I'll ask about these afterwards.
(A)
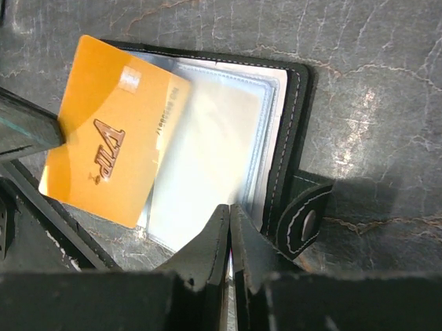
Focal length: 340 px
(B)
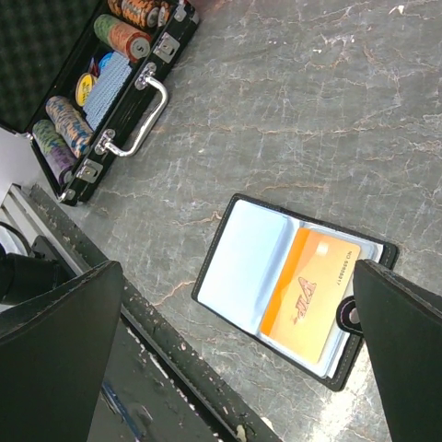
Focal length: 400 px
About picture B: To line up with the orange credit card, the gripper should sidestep right.
